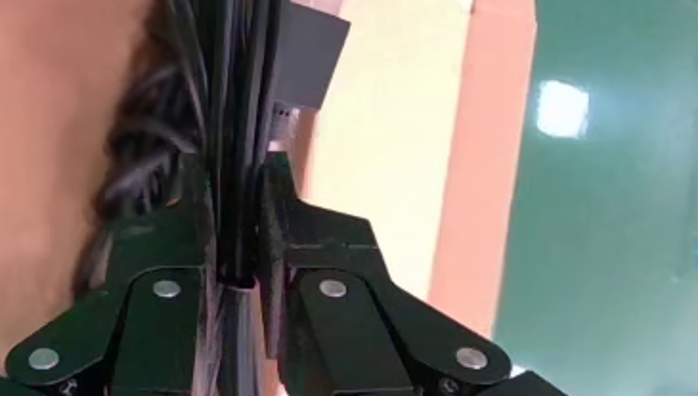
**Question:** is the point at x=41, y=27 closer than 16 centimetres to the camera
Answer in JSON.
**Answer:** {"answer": false}

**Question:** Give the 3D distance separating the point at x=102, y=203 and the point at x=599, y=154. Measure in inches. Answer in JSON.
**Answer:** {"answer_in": 15.7}

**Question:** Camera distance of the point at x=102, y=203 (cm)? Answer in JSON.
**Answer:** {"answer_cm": 32.5}

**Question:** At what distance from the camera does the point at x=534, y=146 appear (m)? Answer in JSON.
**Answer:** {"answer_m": 0.560}

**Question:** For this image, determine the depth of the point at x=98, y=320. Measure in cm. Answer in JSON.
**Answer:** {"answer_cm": 10.6}

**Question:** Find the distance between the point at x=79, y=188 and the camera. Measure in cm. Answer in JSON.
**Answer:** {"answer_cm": 31.9}

